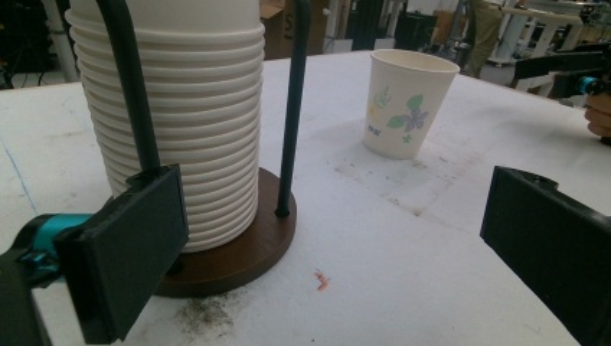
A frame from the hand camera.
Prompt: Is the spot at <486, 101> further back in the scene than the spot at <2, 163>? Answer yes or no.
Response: Yes.

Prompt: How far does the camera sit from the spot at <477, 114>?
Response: About 0.413 metres.

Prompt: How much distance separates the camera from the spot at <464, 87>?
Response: About 0.531 metres.

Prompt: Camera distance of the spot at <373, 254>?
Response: About 0.177 metres.

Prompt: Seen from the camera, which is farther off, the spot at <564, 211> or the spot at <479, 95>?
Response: The spot at <479, 95>.

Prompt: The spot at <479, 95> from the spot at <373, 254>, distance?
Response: About 0.430 metres.

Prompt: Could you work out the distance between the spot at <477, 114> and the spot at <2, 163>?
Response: About 0.483 metres.

